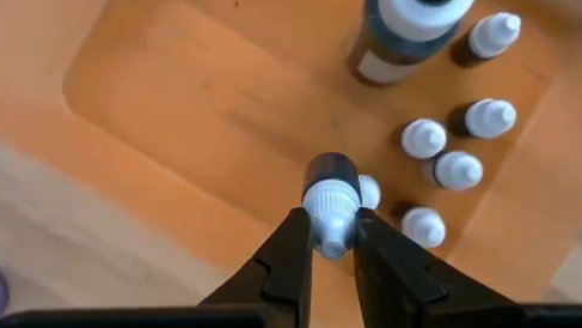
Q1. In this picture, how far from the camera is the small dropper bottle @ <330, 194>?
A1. Maybe 10.8 cm.

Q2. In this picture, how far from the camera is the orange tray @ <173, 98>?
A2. Maybe 21.6 cm.

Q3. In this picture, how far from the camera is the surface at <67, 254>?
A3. Maybe 22.3 cm.

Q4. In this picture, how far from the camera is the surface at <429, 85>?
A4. Maybe 20.9 cm.

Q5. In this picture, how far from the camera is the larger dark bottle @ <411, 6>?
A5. Maybe 11.5 cm.

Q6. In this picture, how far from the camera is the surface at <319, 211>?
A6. Maybe 10.4 cm.

